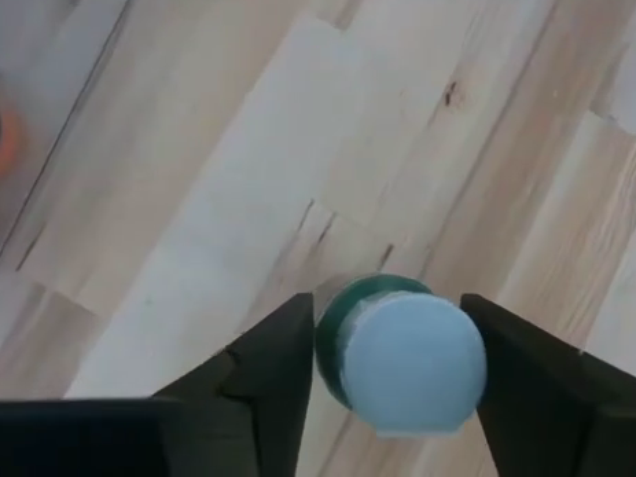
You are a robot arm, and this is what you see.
Q: How far away is the small green bottle from the hand's fingertips?
A. 2 centimeters B. 6 centimeters C. 3 centimeters
A: C
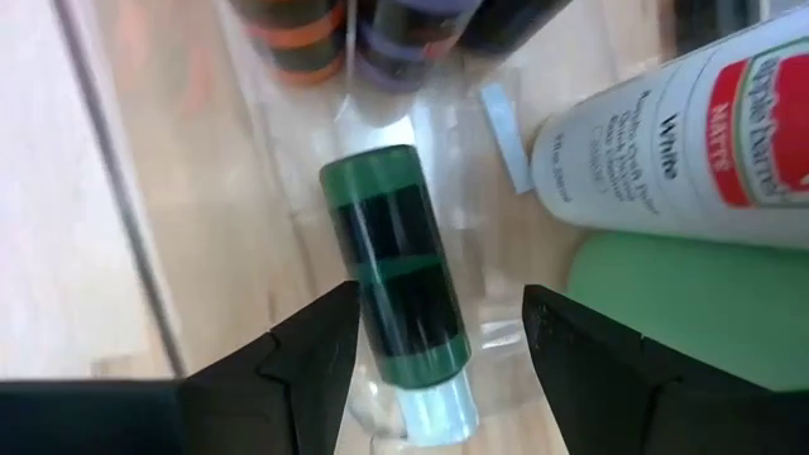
Q: How far away is the tall white bottle at x=683, y=139 from the hand's fingertips?
A. 7 centimeters B. 5 centimeters
A: A
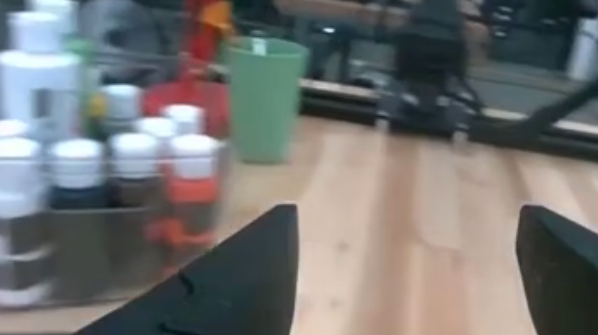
Q: How far away is the bottles at x=79, y=187 from the hand's fingertips?
A. 13 centimeters B. 6 centimeters C. 28 centimeters D. 3 centimeters
A: C
